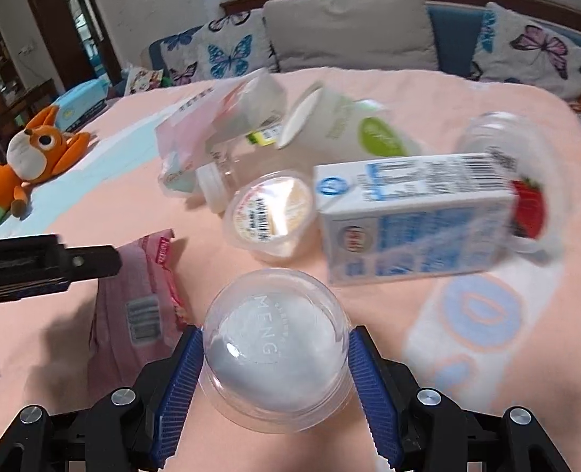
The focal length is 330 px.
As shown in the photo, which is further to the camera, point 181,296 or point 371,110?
point 181,296

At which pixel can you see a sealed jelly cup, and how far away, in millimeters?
(272, 214), 222 millimeters

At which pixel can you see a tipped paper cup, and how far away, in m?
(353, 128), 0.181 m

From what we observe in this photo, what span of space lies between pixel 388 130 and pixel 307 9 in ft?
3.518

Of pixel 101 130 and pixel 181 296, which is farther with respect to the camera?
pixel 101 130

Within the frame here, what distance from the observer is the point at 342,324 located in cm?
13.9

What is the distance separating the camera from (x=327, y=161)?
187mm

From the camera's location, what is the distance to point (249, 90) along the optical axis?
23.1 centimetres

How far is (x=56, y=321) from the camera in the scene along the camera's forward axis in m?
0.218

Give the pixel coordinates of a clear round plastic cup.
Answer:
(272, 369)

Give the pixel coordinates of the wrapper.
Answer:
(133, 316)

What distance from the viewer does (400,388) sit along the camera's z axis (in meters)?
0.079

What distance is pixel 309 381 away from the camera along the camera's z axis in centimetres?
12.1

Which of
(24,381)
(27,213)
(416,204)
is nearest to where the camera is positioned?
(416,204)

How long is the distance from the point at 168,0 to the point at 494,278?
6.050 ft

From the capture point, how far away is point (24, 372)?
18.2 cm

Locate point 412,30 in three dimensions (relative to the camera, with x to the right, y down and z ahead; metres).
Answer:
(0.398, -0.664, 0.859)

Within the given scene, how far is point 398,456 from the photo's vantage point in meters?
0.060

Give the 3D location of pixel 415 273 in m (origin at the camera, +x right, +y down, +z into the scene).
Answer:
(0.076, 0.022, 0.188)

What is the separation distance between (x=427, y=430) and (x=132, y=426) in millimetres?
71

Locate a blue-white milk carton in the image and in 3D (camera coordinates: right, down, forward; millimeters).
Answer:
[417,224], at (65, -6, 159)

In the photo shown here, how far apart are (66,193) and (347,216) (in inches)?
16.78

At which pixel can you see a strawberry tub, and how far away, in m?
(523, 171), 0.147 m
